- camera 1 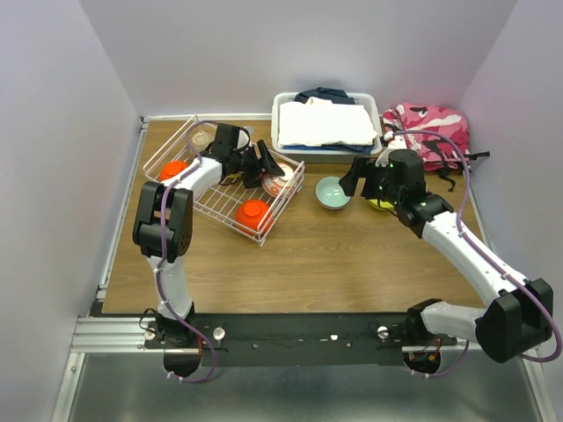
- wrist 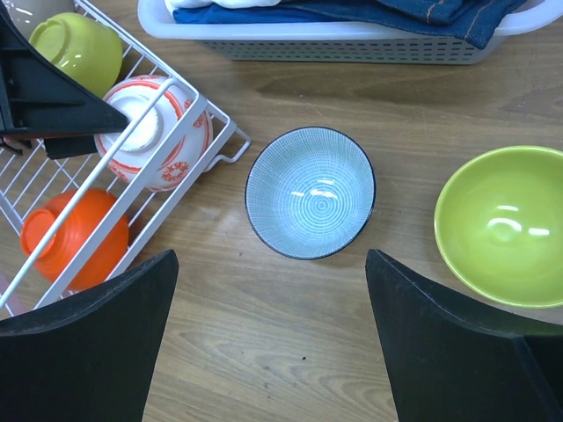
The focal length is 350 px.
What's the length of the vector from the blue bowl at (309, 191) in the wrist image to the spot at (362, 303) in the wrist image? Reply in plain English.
I get 4.4 in.
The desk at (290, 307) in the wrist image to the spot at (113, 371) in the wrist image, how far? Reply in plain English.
Best guess: 9.9 in.
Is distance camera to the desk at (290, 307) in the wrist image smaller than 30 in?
Yes.
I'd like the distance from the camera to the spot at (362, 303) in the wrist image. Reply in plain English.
Its depth is about 12.3 in.
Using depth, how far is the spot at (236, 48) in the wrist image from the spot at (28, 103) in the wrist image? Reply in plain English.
Roughly 7.5 in in a straight line.
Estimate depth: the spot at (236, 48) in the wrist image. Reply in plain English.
Depth: 13.6 in.
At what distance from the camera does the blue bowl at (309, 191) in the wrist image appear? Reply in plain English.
Its depth is about 12.7 in.
